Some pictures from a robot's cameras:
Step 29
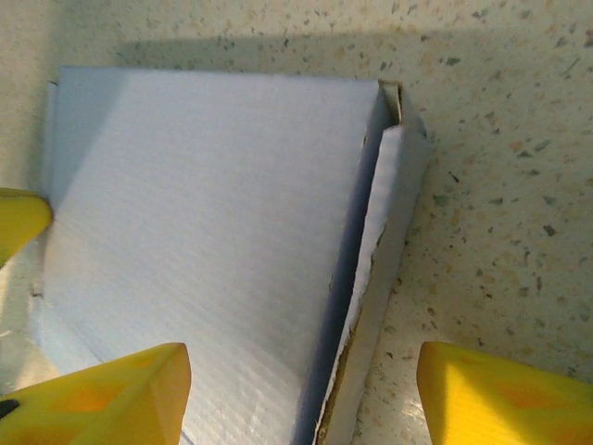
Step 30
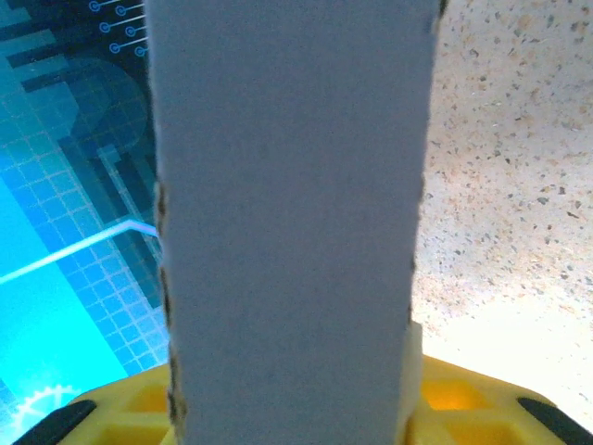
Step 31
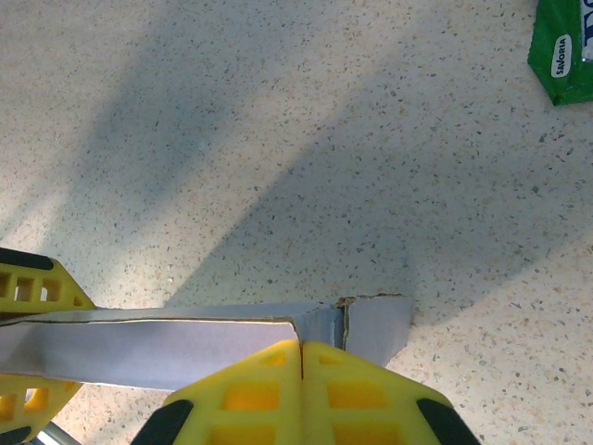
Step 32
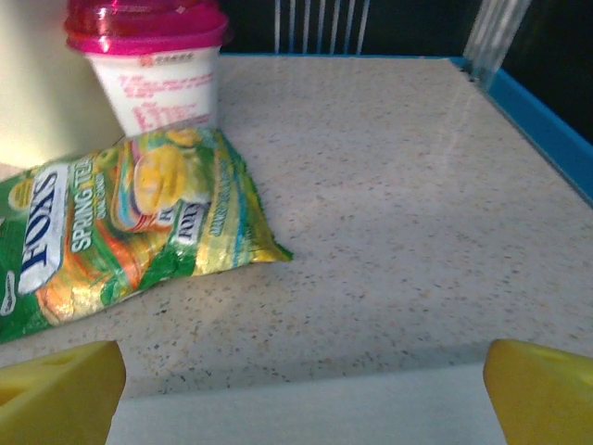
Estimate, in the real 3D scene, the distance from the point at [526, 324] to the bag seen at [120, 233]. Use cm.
around 23.0 cm
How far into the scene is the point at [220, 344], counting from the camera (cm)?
around 18.7 cm
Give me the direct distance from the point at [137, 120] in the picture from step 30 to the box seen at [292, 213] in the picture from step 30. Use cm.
around 75.6 cm
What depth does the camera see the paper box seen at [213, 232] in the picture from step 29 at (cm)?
around 12.5 cm
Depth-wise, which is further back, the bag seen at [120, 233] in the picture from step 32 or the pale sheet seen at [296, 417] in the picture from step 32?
the bag
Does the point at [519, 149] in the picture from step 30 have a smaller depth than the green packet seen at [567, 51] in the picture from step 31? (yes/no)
yes
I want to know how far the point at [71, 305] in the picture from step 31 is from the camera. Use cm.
around 17.5 cm
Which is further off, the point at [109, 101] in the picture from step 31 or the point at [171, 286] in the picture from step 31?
the point at [109, 101] in the picture from step 31
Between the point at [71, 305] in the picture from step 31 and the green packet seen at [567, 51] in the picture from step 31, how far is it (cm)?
around 30.4 cm
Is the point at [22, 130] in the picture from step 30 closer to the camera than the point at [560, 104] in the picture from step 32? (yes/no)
no
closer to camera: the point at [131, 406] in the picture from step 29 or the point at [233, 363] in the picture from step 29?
the point at [131, 406] in the picture from step 29
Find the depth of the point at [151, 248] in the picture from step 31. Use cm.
around 32.3 cm
